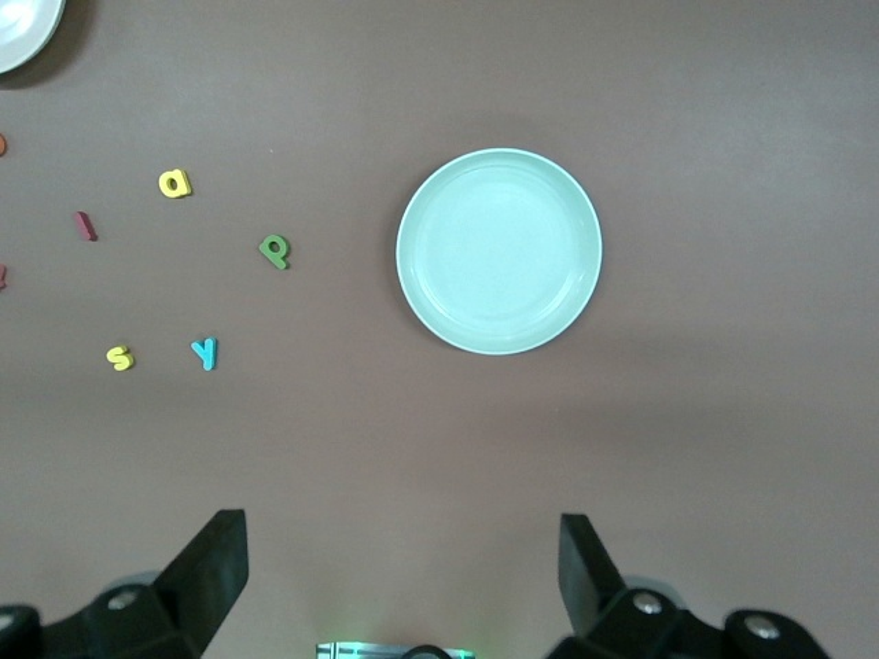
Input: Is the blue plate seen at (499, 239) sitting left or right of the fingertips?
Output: Right, judging by the image.
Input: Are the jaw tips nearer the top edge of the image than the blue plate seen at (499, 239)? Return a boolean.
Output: False.
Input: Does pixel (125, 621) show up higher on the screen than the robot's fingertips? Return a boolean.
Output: False.
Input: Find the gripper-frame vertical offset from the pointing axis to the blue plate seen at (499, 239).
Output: The gripper should go 0.108 m up.
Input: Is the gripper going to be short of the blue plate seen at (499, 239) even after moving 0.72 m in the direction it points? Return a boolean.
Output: false
